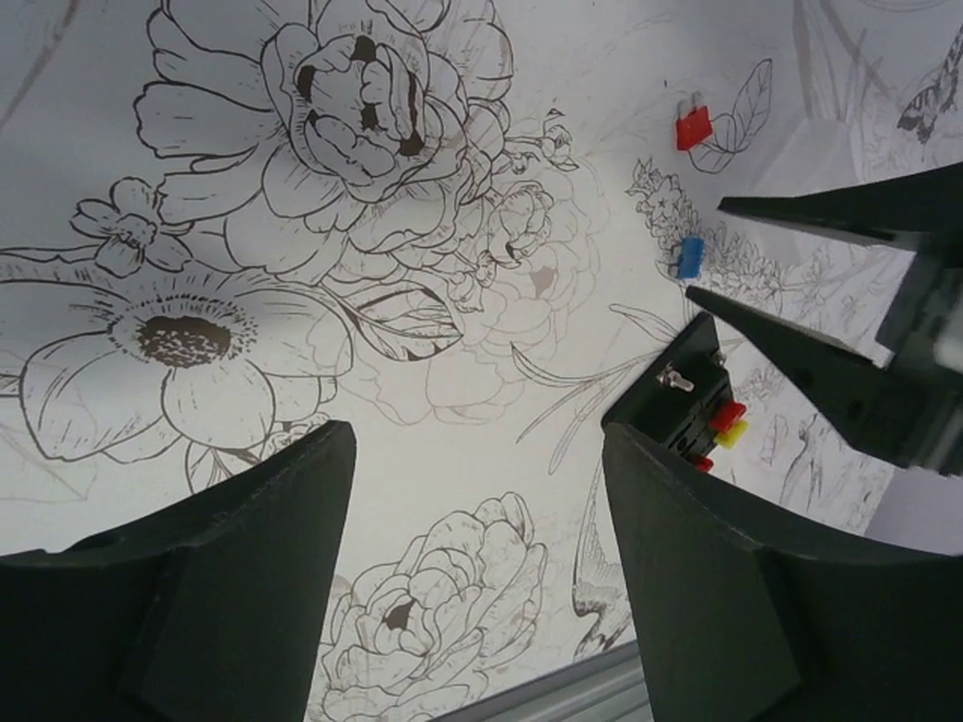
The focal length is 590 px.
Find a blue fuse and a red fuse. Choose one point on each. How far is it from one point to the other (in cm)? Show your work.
Blue fuse: pixel (694, 247), depth: about 27.8 cm
Red fuse: pixel (730, 414), depth: about 31.0 cm
Offset across the image: about 8.7 cm
Depth offset = 31.0 - 27.8 = 3.2 cm
Total distance = sqrt(offset across the image^2 + depth offset^2) = sqrt(8.7^2 + 3.2^2) = 9.3 cm
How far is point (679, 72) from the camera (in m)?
0.23
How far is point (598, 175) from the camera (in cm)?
22.9
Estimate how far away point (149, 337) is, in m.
0.15
